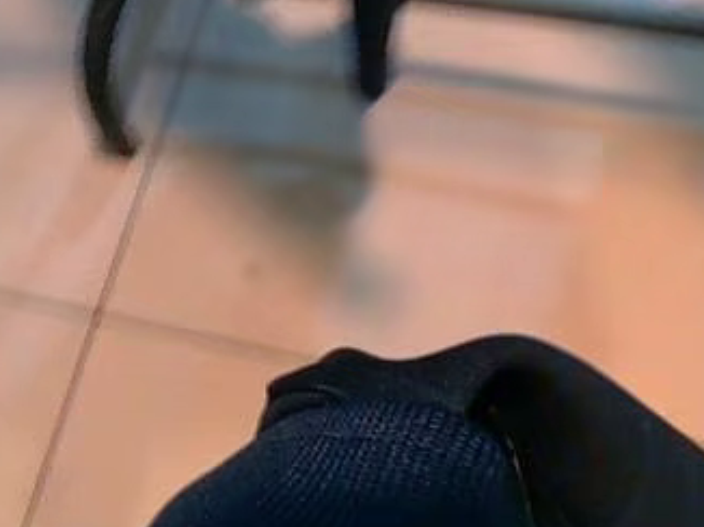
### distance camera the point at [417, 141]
The point at [417, 141] appears at a camera distance of 33.9 inches.

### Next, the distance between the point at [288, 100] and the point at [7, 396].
The estimated distance from the point at [7, 396] to the point at [288, 100] is 15.8 inches.

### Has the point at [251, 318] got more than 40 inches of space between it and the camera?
no

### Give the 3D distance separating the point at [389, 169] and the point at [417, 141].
The Euclidean distance from the point at [389, 169] to the point at [417, 141] measures 1.6 inches.

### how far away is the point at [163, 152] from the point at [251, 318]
The point at [251, 318] and the point at [163, 152] are 8.2 inches apart.

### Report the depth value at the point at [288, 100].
From the lens, the point at [288, 100] is about 35.2 inches away.

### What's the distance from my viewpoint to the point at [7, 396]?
From the lens, the point at [7, 396] is about 32.0 inches away.

